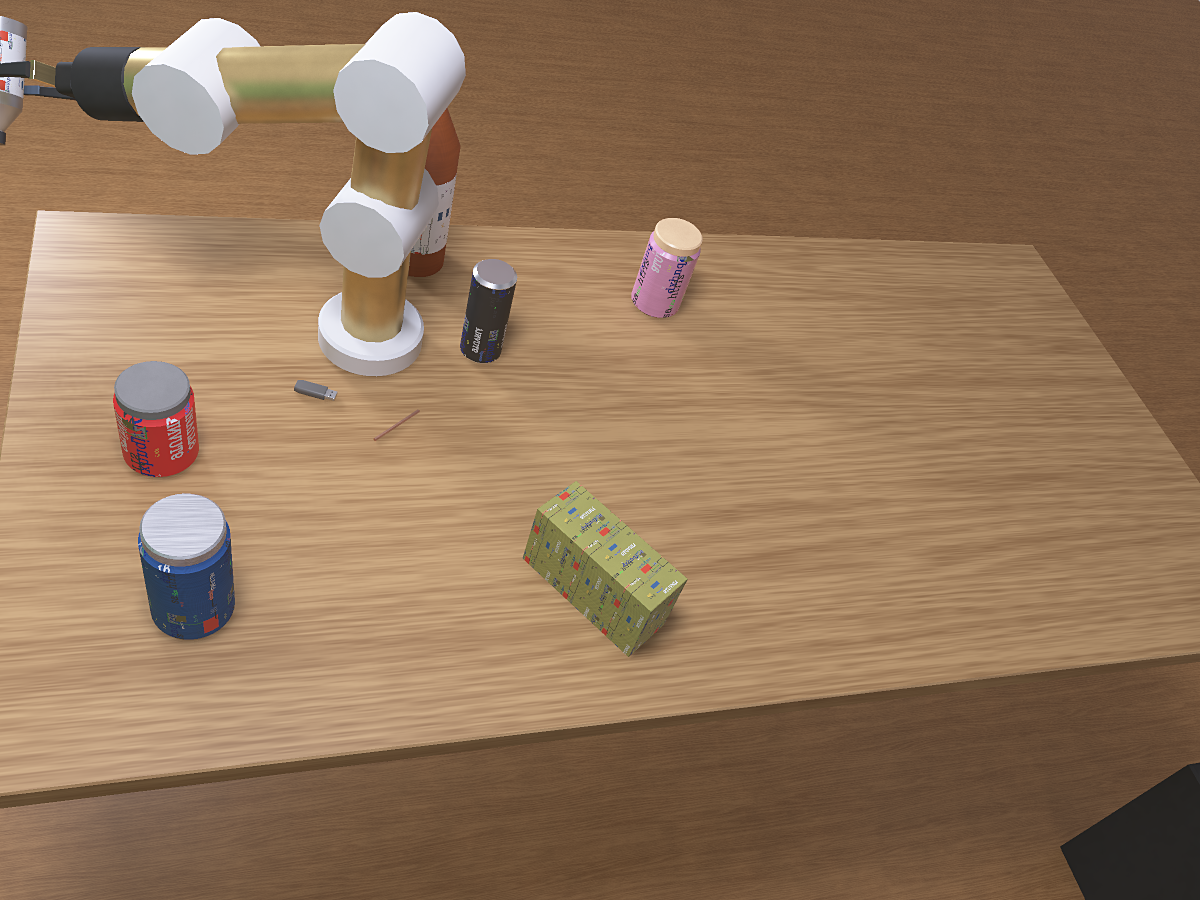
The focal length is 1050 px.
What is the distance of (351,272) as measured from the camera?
119.7 cm

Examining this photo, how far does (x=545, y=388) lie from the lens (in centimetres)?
133.2

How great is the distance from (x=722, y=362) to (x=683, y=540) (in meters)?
0.317

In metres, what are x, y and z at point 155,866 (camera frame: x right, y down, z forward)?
(-0.710, 0.665, 1.681)

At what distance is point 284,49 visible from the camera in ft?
3.395

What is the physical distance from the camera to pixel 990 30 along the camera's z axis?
446.0cm

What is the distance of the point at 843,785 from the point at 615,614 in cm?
116.7

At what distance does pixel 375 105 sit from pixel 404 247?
0.166 metres

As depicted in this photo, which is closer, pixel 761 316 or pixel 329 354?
pixel 329 354

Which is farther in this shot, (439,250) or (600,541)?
(439,250)

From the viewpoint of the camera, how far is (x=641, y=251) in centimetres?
155.3

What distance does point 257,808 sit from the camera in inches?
69.78

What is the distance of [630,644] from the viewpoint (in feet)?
3.589

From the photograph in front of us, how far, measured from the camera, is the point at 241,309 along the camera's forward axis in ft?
4.269

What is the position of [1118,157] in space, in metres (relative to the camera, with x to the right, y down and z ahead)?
(1.962, -1.107, 3.982)

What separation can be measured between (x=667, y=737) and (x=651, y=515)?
3.028 feet

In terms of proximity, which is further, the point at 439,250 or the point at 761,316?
the point at 761,316
